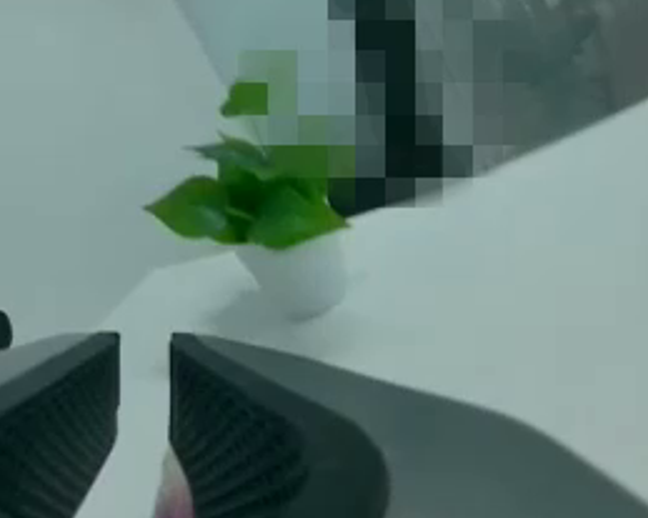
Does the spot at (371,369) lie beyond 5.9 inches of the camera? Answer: yes
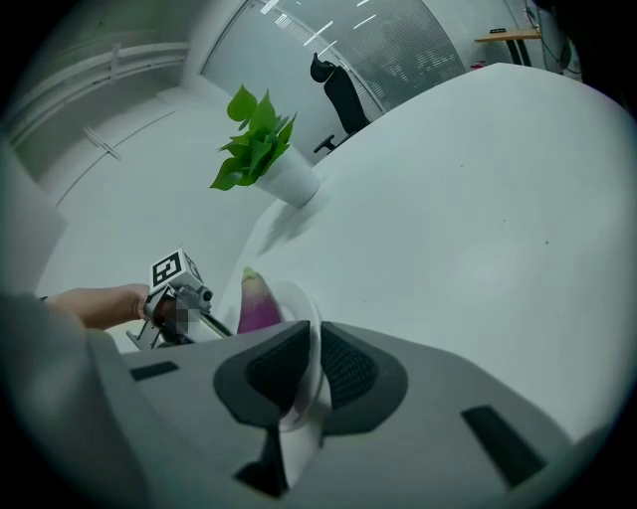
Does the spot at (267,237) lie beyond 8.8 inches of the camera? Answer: yes
